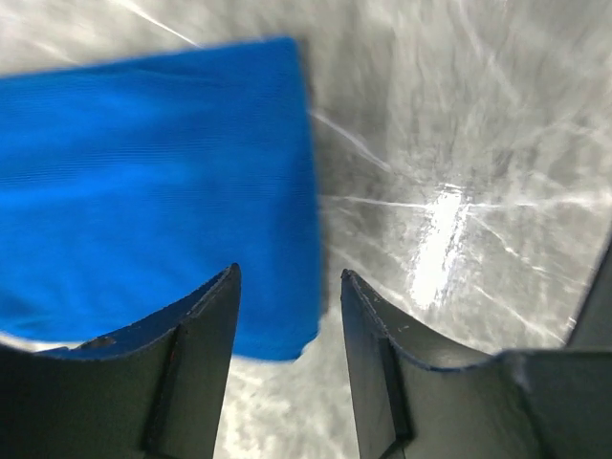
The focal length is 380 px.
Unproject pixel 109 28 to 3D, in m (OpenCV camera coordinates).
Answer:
(-0.098, -0.102, 0.185)

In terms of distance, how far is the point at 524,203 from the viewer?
17.3 cm

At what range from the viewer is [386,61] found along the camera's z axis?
16.7cm

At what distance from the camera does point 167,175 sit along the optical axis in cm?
19.4

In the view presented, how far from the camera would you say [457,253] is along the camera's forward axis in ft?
0.605

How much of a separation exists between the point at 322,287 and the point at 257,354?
0.189 feet

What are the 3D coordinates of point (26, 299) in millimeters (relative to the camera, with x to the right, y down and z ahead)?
(-177, 43, 235)

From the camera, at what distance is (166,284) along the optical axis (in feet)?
0.699

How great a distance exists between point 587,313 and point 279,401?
0.173m

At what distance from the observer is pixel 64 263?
222 millimetres

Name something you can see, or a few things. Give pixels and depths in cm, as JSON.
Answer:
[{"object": "blue towel", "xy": [153, 182], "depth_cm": 19.7}]

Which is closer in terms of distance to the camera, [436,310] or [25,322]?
[436,310]

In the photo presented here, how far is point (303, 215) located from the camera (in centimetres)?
19.1

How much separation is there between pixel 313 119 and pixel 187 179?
71 millimetres

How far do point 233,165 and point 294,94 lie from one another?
0.149ft

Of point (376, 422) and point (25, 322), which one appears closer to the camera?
point (376, 422)

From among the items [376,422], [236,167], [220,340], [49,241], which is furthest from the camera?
[49,241]

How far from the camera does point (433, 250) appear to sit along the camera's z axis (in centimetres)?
18.6
